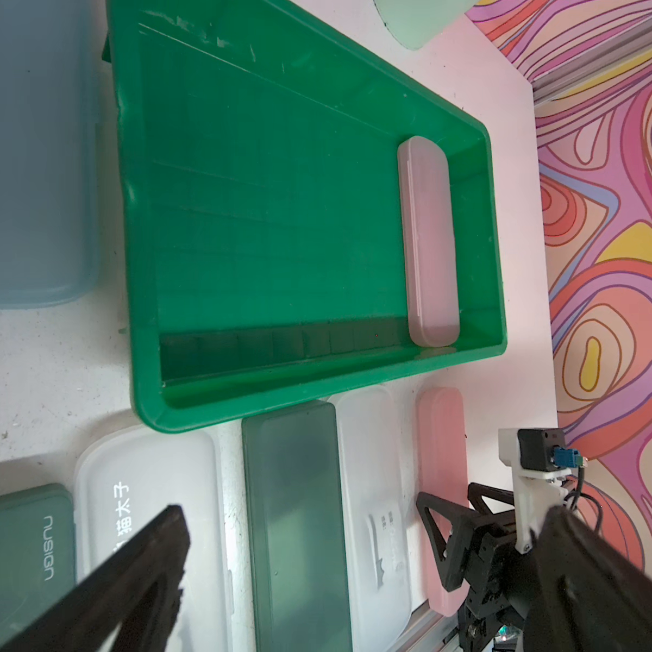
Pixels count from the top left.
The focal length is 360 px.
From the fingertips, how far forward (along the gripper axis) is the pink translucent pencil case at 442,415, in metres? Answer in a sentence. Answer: The along-axis distance from the fingertips to the pink translucent pencil case at 442,415 works out to 0.251 metres.
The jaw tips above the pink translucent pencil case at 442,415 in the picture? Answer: No.
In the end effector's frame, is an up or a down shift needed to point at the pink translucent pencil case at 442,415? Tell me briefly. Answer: You'd move down.
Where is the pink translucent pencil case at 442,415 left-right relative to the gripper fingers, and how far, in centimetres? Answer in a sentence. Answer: The TCP must translate sideways to align with the pink translucent pencil case at 442,415, by 8.9 centimetres right.
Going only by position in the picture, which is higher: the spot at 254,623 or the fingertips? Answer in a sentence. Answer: The fingertips are higher in the picture.
